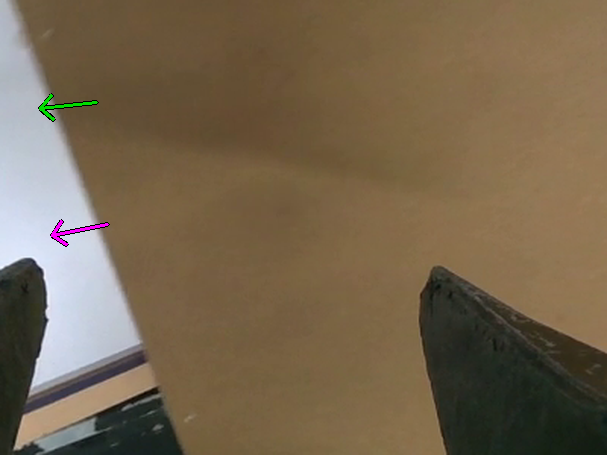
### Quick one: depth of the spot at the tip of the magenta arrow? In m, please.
Estimated at 0.290 meters.

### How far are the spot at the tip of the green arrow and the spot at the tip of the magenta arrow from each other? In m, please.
Around 0.058 meters, point to point.

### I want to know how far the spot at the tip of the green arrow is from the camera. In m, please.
Maybe 0.271 meters.

